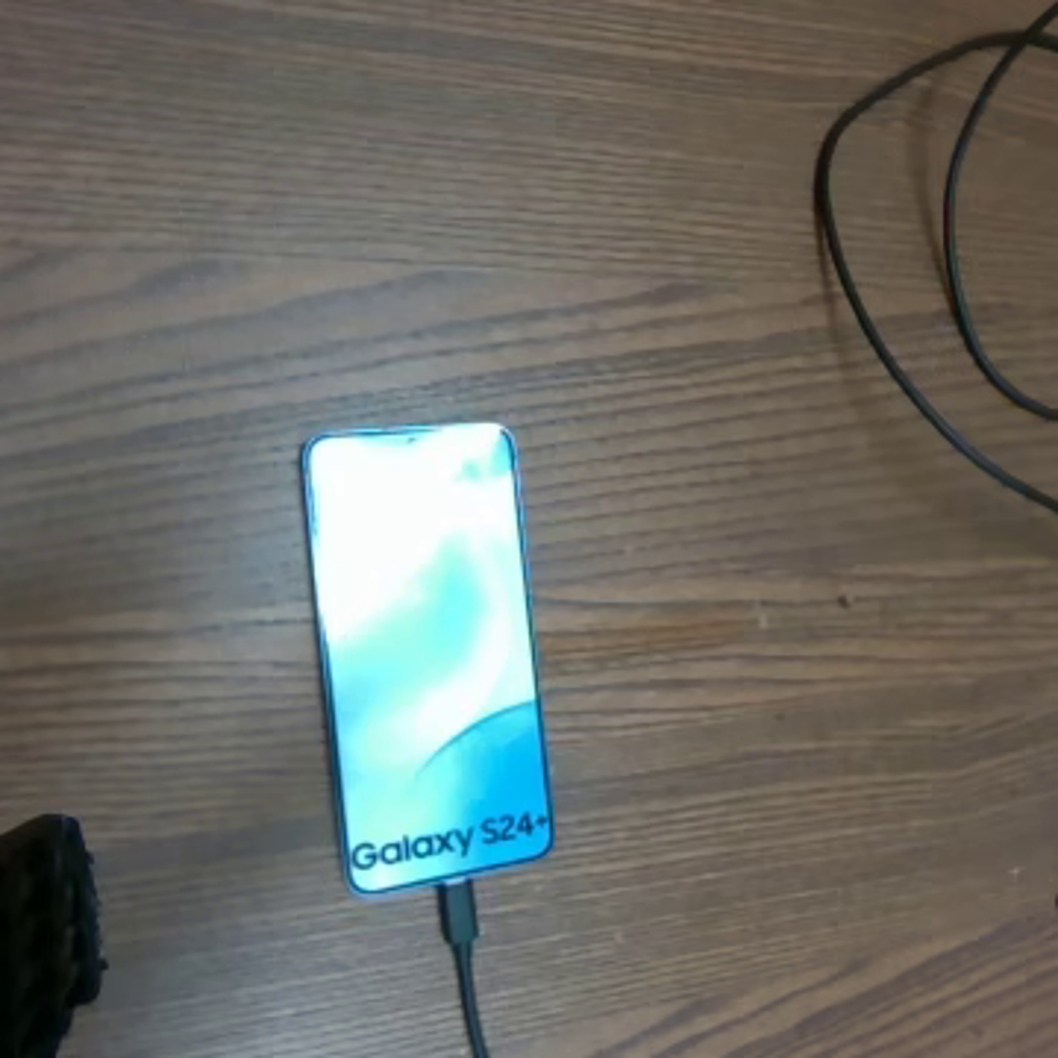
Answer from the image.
Query: How much jaw opening does the phone @ (415,495) require? Reply in plain English.
Result: Looks like 74 mm.
Query: Before I go further, how long is the phone @ (415,495)? Reply in plain English.
Result: 157 mm end to end.
Query: what depth is the phone @ (415,495) at
Reply in plain English.
Result: Depth: 337 mm.
